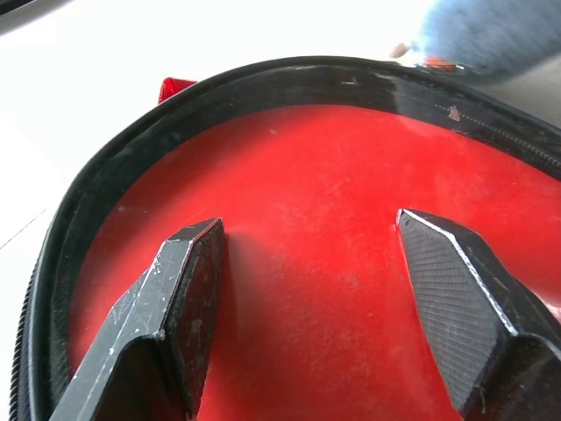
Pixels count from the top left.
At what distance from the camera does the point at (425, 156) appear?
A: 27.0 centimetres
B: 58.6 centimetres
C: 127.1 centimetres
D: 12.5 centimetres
D: 12.5 centimetres

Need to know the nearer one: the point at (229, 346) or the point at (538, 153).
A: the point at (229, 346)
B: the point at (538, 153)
A: the point at (229, 346)

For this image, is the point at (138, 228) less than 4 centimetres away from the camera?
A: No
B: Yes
A: No

